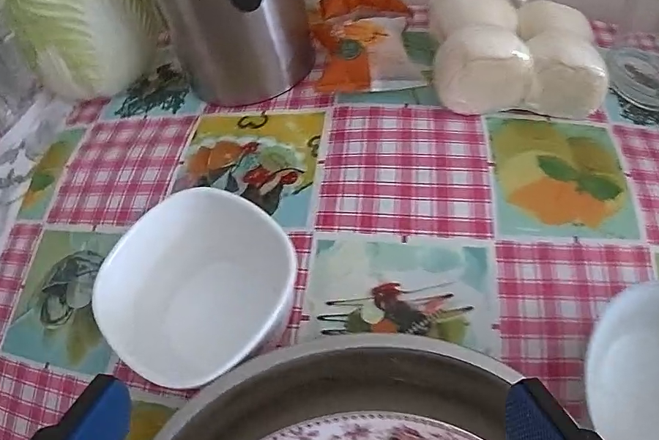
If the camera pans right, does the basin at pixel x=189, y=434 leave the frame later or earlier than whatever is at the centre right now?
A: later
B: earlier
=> B: earlier
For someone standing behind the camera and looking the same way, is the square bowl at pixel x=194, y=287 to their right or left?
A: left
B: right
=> A: left
